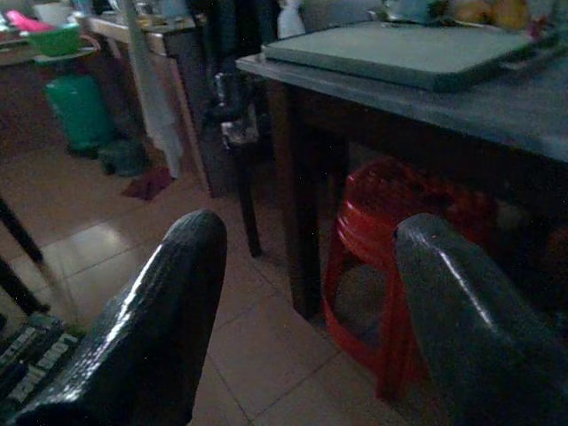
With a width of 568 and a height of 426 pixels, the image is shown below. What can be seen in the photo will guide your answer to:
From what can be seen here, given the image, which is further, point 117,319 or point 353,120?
point 353,120

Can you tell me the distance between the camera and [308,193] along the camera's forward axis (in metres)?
0.748

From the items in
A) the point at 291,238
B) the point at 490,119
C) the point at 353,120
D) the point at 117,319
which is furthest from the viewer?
the point at 291,238

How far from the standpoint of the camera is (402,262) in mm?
96

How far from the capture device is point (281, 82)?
1.895 ft

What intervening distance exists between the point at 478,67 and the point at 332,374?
71.0 cm

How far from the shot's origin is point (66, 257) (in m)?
1.240

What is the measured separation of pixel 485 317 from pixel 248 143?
0.970m

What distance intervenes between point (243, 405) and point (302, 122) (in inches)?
25.15

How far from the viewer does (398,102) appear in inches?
15.40

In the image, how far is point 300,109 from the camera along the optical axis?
0.596 m

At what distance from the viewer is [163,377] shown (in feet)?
0.200

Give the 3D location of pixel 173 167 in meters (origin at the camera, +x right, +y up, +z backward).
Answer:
(-0.472, 0.176, -1.508)

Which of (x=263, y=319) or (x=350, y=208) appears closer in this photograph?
(x=350, y=208)

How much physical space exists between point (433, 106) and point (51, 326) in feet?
3.063

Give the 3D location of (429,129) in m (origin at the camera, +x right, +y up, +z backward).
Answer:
(0.161, 0.089, -0.400)

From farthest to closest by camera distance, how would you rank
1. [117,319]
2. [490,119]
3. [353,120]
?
[353,120]
[490,119]
[117,319]

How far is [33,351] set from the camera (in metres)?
0.796

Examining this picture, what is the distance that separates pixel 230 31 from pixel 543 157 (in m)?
0.931

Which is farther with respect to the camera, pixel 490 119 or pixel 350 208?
pixel 350 208

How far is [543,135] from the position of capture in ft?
0.977

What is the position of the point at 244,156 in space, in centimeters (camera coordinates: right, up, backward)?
(-11.5, 14.7, -100.6)

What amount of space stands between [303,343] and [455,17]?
77.1 cm
